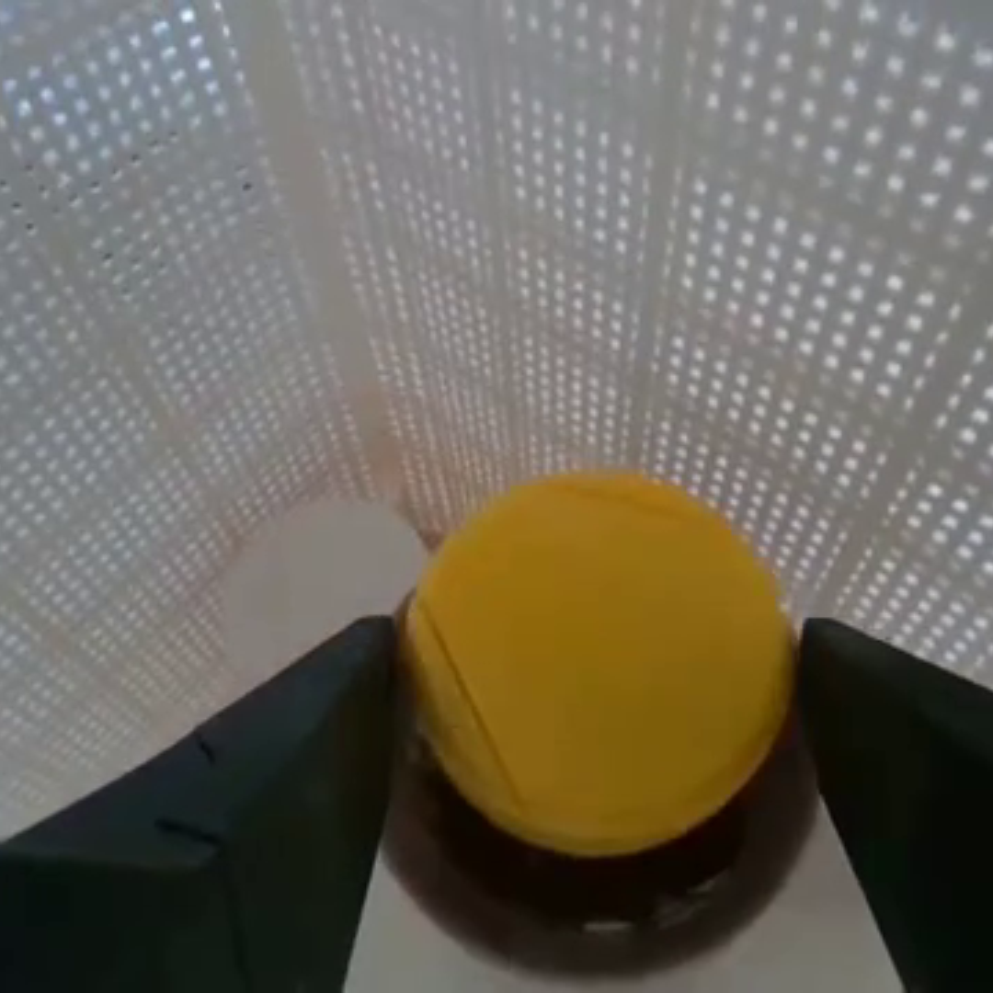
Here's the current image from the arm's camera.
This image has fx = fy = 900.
Looking at the yellow cap @ [599, 630], how wide is it? Answer in cm. Digits only. 4.2
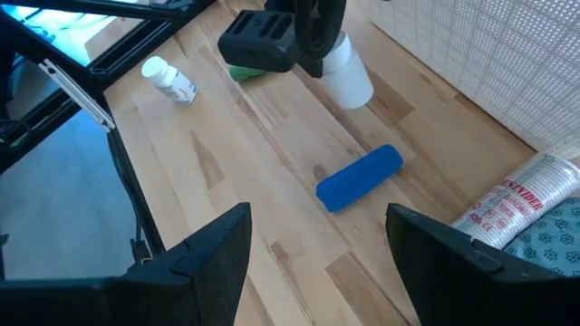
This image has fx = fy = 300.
Looking at the white plastic pill bottle @ [166, 77], how wide is it? Answer in cm. Digits only. 4.3
